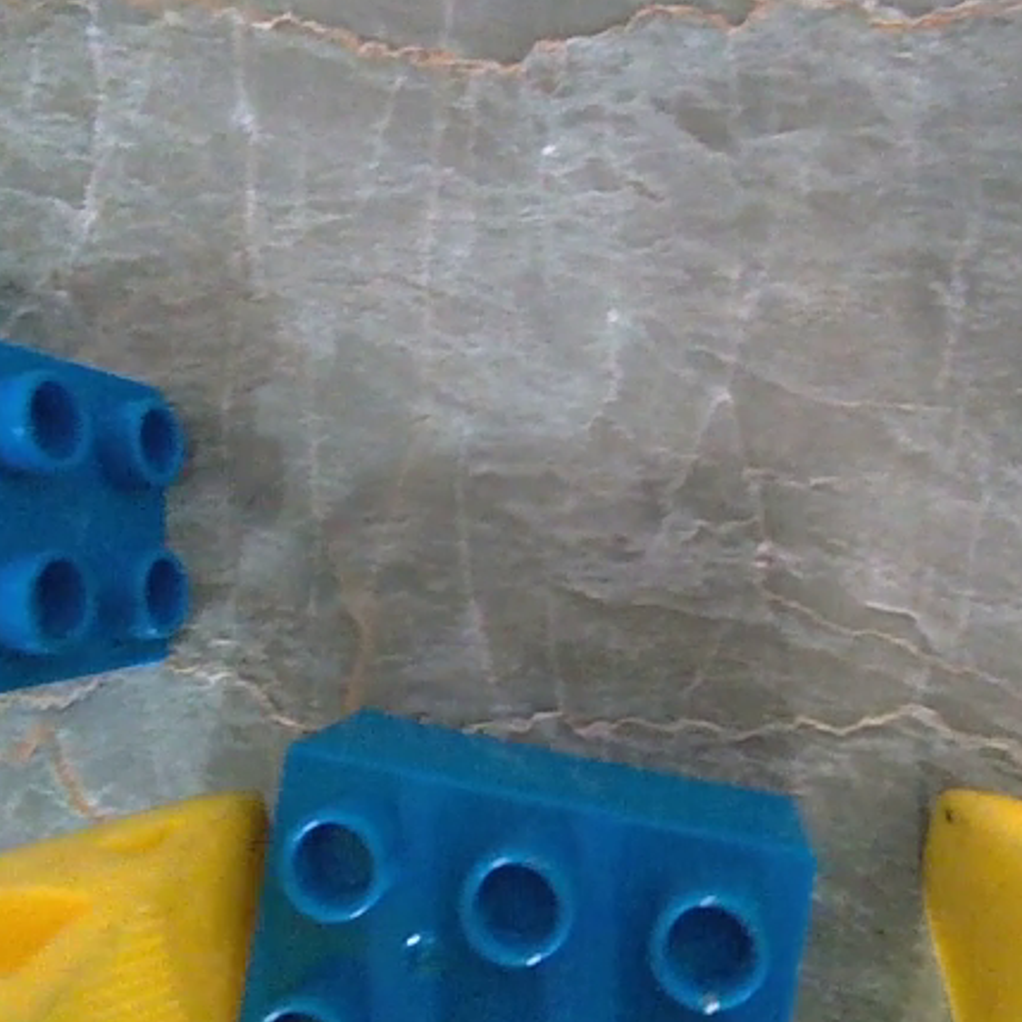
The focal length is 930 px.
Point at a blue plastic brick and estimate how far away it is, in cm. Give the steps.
Location: (480, 901)
Edges: (265, 883), (797, 968)
Size in the image = √((797 − 265)² + (968 − 883)²) = 539 px
Physical size ≈ 4.4 cm
Distance = focal length × physical size / size in the image = 930 × 4.4 / 539 = 7.6 cm
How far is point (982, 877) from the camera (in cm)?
8.1
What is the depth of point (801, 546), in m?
0.098
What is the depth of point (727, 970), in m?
0.072
